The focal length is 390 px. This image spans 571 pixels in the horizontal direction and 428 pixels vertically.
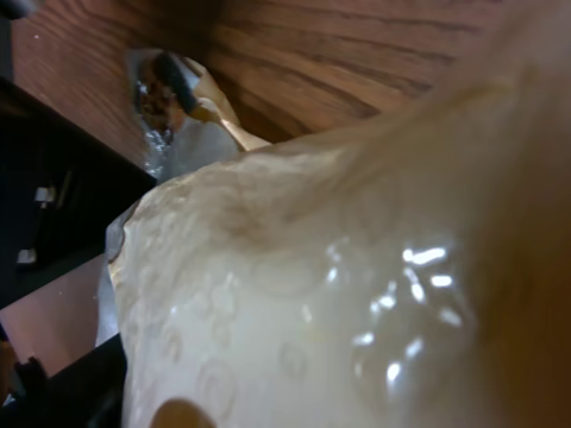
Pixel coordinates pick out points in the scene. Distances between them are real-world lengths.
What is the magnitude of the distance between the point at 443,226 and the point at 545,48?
0.134ft

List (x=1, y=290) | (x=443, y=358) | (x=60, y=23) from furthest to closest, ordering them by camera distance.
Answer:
(x=60, y=23)
(x=1, y=290)
(x=443, y=358)

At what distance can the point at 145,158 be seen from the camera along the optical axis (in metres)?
0.19

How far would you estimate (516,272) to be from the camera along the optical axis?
0.07 metres

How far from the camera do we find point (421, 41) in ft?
0.30

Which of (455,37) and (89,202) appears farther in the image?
(89,202)

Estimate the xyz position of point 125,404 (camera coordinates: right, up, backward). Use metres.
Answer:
(-0.034, -0.040, -0.083)

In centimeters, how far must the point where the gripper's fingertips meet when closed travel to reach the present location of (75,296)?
25.5

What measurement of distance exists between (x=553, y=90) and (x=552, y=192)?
2.0 centimetres

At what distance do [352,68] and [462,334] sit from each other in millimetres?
74

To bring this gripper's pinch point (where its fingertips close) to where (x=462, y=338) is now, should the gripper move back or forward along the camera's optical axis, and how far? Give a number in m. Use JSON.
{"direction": "back", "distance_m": 0.024}

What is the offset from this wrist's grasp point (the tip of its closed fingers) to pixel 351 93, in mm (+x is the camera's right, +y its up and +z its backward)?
(13, 68, -13)

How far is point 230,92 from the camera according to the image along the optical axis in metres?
0.14

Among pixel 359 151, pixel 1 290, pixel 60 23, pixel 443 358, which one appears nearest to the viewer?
pixel 443 358

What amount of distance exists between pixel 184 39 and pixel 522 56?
125 millimetres

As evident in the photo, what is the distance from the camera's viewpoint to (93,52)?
0.21 meters

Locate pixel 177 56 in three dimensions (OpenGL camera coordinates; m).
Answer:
(-0.040, 0.060, -0.148)

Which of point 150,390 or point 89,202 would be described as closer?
point 150,390

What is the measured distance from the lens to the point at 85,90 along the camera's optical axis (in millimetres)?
227

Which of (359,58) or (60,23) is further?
(60,23)

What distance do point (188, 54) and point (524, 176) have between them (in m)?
0.13

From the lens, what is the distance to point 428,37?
9.1cm

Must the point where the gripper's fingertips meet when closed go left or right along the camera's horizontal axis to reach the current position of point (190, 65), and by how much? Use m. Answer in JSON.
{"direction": "left", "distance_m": 0.040}

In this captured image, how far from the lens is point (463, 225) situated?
0.253ft

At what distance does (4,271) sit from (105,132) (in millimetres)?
122

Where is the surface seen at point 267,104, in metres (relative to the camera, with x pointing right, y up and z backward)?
(-0.006, 0.037, -0.130)

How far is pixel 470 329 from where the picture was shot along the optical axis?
72 mm
